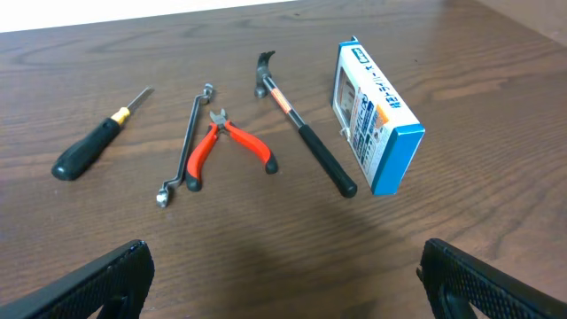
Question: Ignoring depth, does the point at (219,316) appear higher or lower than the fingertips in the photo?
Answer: The point at (219,316) is lower in the photo.

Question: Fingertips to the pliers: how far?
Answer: Distance is 22.5 cm.

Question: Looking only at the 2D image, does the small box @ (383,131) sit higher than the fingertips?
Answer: Yep.

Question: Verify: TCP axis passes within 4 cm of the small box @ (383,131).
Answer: nope

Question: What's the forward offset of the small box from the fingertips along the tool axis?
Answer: Approximately 13.4 cm.

